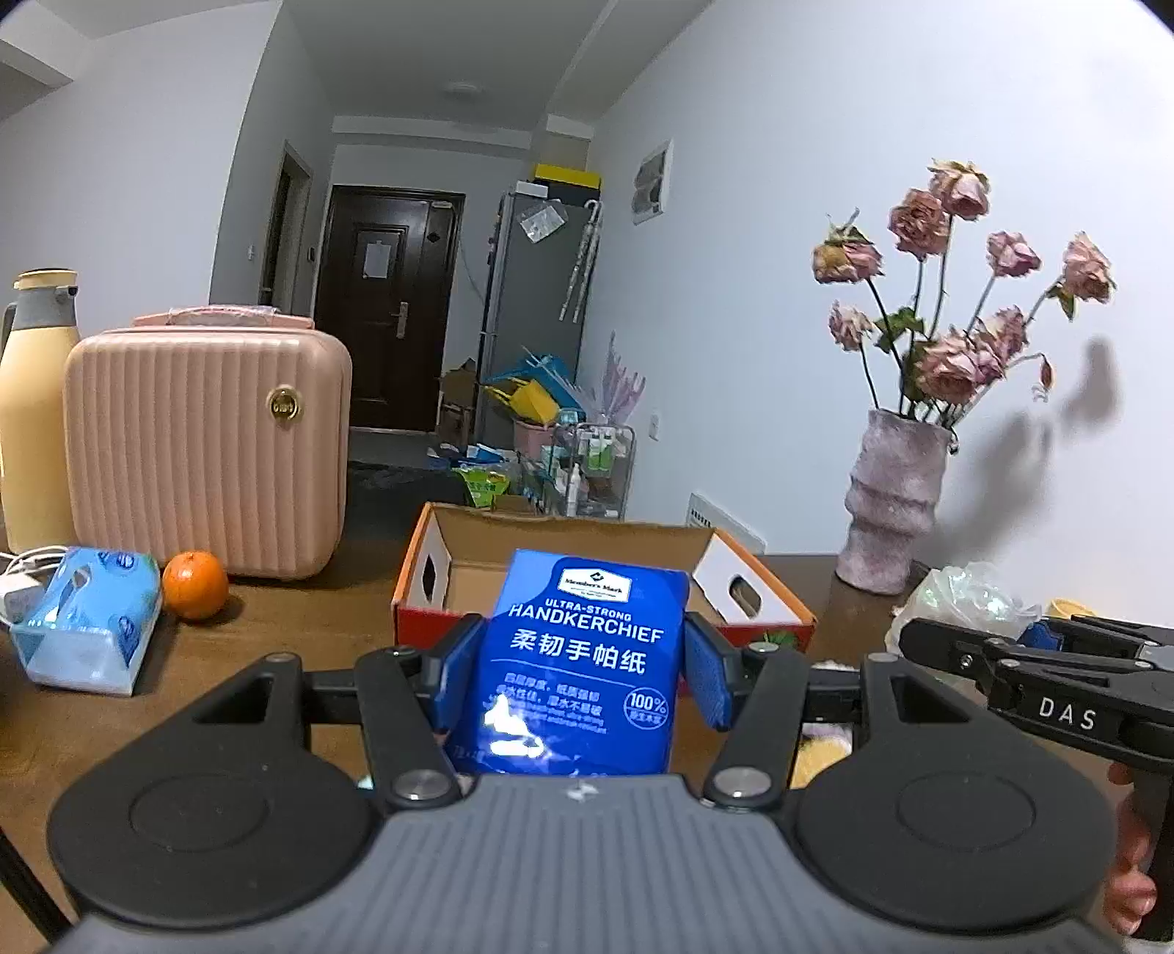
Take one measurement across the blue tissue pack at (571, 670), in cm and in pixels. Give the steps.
True size ≈ 4.8 cm
Opposite edges: (477, 658), (677, 685)
Apparent size = √((677 − 477)² + (685 − 658)²) = 202 px
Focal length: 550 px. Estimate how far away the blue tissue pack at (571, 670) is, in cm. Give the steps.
Distance = focal length × true size / apparent size = 550 × 4.8 / 202 = 13.1 cm
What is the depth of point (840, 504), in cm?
104.7
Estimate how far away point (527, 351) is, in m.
2.932
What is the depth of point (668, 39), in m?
1.918
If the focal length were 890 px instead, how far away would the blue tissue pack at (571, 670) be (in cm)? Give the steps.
Distance = focal length × true size / apparent size = 890 × 4.8 / 202 = 21.1 cm
